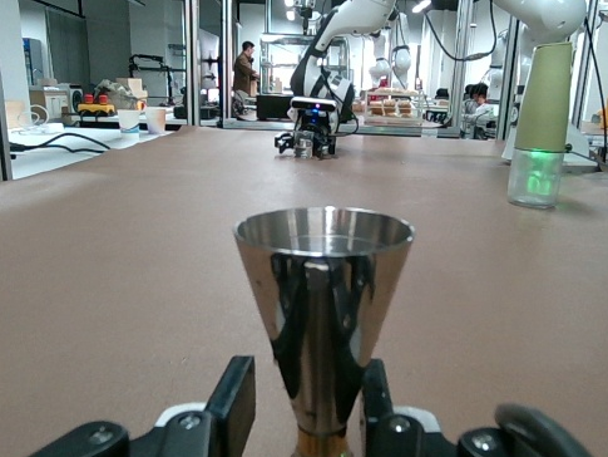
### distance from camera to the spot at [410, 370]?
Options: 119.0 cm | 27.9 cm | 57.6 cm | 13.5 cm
27.9 cm

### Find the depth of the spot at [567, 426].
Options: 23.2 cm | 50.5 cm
23.2 cm

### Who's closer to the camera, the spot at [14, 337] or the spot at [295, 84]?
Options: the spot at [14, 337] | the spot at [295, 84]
the spot at [14, 337]

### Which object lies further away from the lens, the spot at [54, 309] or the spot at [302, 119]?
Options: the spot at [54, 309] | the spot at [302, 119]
the spot at [302, 119]

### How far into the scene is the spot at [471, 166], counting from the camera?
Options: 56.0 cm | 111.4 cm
111.4 cm

